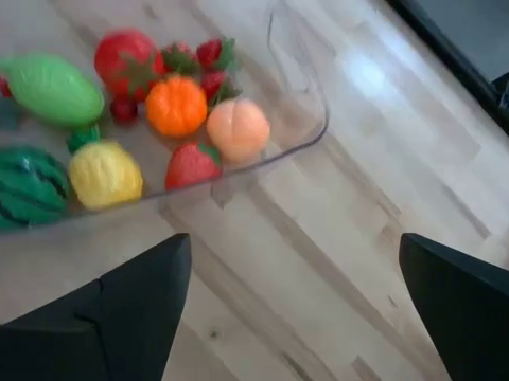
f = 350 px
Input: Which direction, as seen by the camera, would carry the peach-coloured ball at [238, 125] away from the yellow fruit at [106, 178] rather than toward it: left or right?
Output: right
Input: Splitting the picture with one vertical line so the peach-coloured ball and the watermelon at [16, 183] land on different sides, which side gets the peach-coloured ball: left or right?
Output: right
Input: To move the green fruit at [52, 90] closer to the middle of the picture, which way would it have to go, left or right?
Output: right
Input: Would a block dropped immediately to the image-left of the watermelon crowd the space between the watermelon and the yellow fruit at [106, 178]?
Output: no
